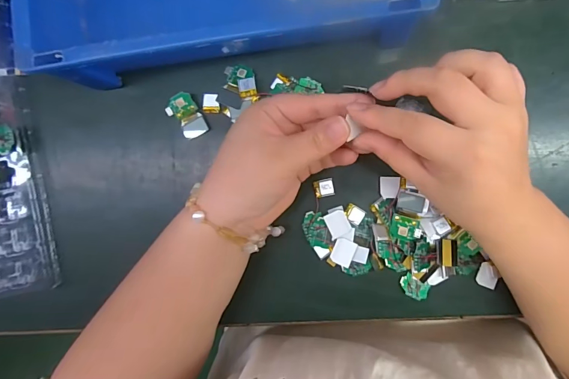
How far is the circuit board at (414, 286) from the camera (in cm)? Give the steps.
Edges: (399, 279), (427, 295)
Real span ≈ 2.9 cm
Span in the image = √((427 - 399)² + (295 - 279)²) = 32 px
Focal length ≈ 360 px
Depth = focal length · real span / span in the image = 360 · 2.9 / 32 = 32.6 cm
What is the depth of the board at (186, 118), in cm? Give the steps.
Edges: (173, 95), (199, 136)
Real span ≈ 4.3 cm
Span in the image = √((199 - 173)² + (136 - 95)²) = 49 px
Depth = focal length · real span / span in the image = 360 · 4.3 / 49 = 31.6 cm
